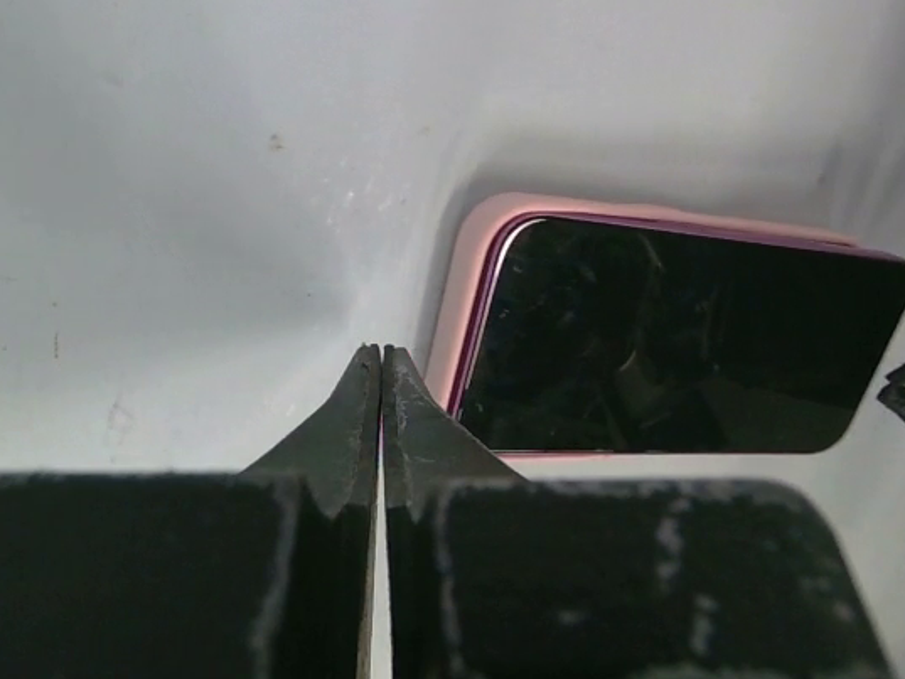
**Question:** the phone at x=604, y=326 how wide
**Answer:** about 7.1 centimetres

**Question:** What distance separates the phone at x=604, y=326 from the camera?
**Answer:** about 17.3 centimetres

